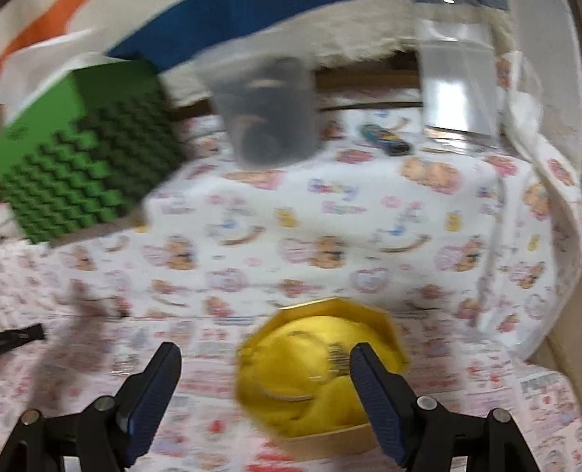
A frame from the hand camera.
which one is more distant pixel (95, 251) or pixel (95, 203) pixel (95, 251)
which one is more distant pixel (177, 159) or pixel (333, 161) pixel (177, 159)
What is the direct line distance between pixel (95, 203) and pixel (95, 251) in centimetres? 8.3 cm
Depth reading at pixel (476, 86) in centimetres? 17.8 cm
Say the depth of pixel (380, 151). Measure in centimetres. 21.1 cm
Could you estimate how far pixel (299, 214) is from the camera in centimetres? 20.7 cm
